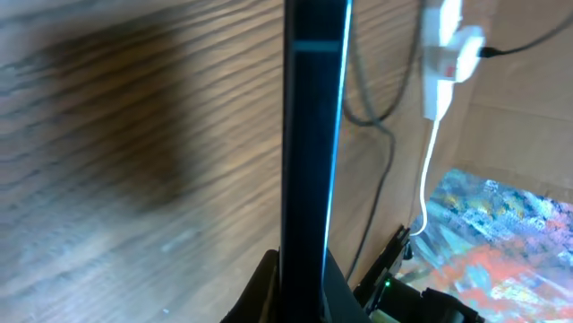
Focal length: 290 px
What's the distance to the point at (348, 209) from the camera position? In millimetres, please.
363 mm
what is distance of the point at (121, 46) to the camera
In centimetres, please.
11.8 cm
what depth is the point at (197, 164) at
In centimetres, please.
16.6 cm
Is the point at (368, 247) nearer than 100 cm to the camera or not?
yes
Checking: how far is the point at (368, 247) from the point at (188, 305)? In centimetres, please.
34.7 cm
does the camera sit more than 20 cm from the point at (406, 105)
yes
